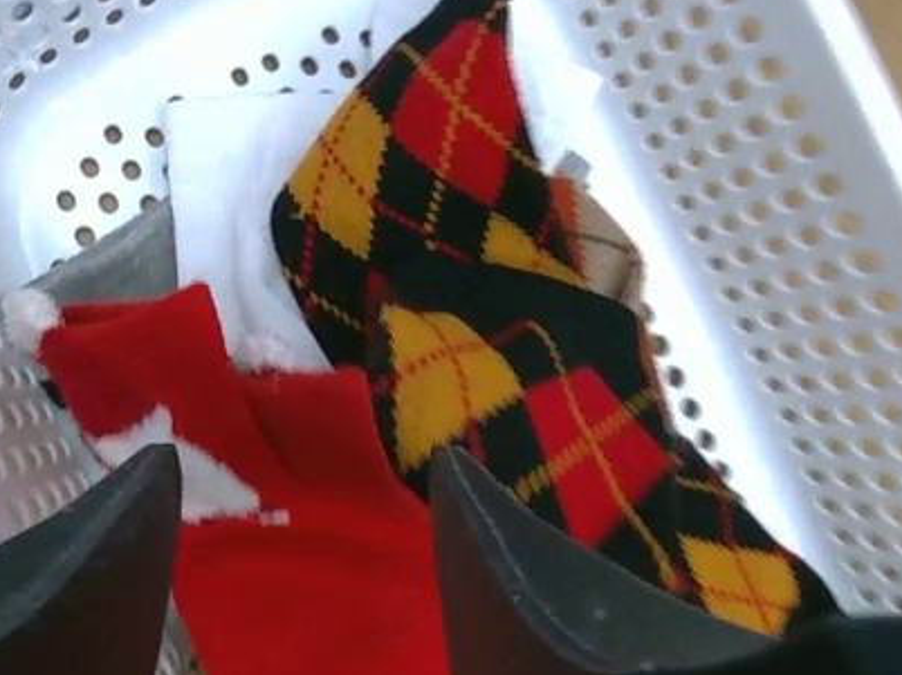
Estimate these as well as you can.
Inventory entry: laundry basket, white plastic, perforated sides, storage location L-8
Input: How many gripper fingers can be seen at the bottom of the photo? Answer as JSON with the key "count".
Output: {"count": 2}
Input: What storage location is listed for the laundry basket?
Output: Location L-8
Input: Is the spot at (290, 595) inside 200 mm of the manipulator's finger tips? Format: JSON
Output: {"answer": true}
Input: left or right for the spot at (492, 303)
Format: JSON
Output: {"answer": "right"}
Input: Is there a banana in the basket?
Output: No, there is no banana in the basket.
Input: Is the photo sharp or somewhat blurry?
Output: Somewhat blurry
